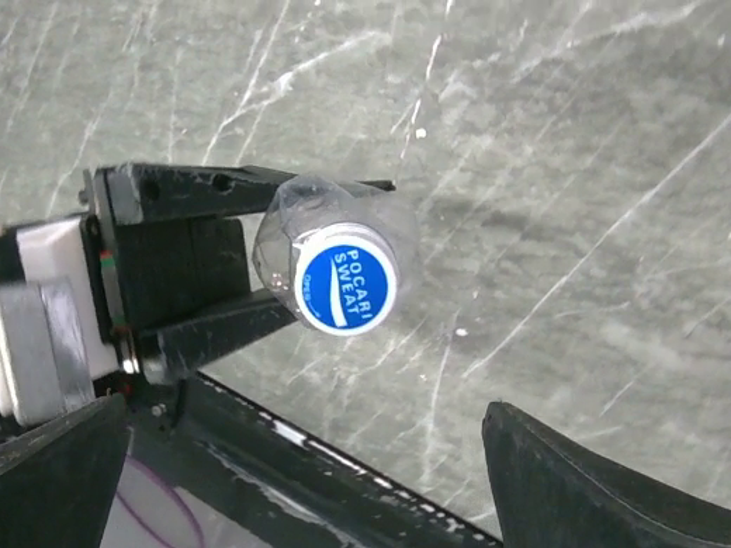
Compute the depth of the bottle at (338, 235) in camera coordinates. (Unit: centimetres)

approximately 17.0 centimeters

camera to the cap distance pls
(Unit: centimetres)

approximately 16.8 centimeters

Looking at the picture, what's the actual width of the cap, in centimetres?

approximately 2.9 centimeters

